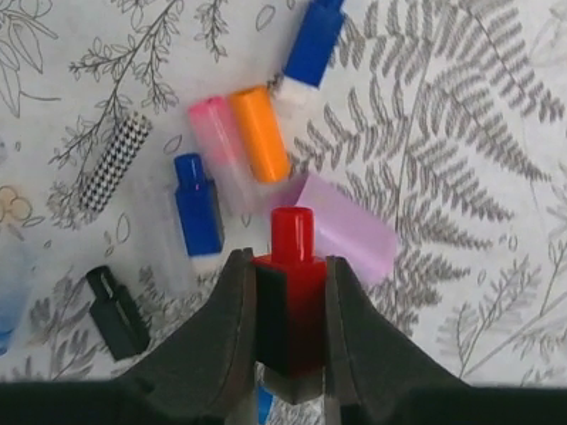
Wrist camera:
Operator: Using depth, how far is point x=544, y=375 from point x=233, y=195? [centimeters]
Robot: 14.0
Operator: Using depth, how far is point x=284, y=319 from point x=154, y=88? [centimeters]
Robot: 10.5
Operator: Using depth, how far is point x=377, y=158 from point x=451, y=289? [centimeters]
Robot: 5.8
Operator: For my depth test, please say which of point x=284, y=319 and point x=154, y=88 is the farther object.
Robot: point x=154, y=88
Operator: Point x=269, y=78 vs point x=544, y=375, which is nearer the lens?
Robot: point x=269, y=78
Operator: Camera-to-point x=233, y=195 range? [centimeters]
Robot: 20.8
